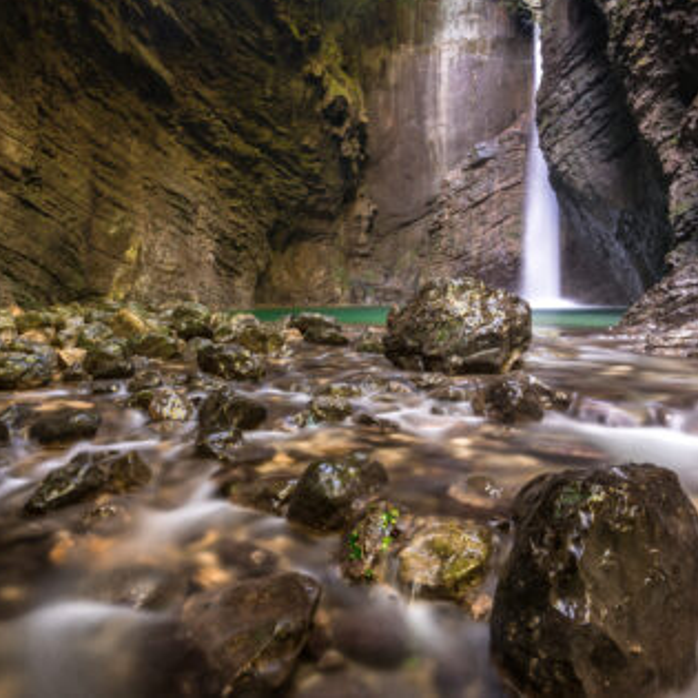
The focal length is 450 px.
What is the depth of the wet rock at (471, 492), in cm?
207.8
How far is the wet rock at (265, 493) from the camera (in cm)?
211.1
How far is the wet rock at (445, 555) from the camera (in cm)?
153.2
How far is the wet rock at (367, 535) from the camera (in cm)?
167.3
